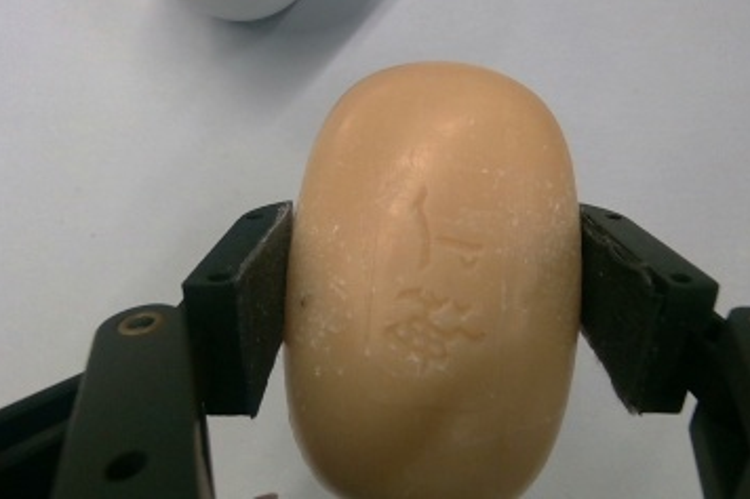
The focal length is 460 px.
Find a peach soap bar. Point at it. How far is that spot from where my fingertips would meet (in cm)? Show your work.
Where the fingertips would meet: at (420, 226), depth ≈ 10.8 cm
Peach soap bar: at (432, 304), depth ≈ 7.5 cm
Ahead = object depth − fingertip depth = 7.5 − 10.8 = -3.3 cm
Right of the fingertips ≈ 0.1 cm
Down from the fingertips ≈ 1.4 cm
Total distance = √(ahead² + right² + down²) = √((-3.3)² + 0.1² + 1.4²) = 3.6 cm
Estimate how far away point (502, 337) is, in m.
0.08
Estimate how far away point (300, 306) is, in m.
0.08
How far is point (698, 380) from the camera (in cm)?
7.1
